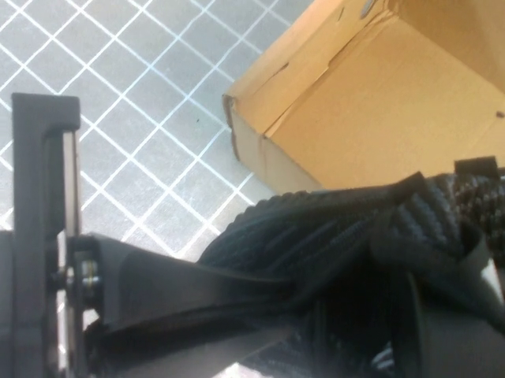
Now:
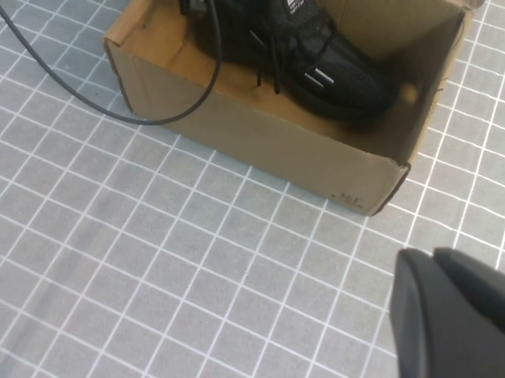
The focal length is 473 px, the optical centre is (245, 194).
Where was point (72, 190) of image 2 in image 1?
hidden
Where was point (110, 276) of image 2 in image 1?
out of view
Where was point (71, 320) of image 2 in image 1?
out of view
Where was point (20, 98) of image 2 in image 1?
[101, 103]
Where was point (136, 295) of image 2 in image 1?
out of view
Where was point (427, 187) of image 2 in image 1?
out of view
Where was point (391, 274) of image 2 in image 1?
out of view
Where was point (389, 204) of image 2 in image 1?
out of view
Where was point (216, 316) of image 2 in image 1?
out of view
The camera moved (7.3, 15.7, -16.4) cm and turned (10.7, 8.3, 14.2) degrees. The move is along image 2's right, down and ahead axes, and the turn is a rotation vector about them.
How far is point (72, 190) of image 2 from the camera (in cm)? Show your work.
Match in image 1: hidden, so can't triangulate
Depth by eye ≈ 54.0 cm
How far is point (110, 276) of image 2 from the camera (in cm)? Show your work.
Match in image 1: out of view, so can't triangulate
Depth by eye ≈ 50.0 cm
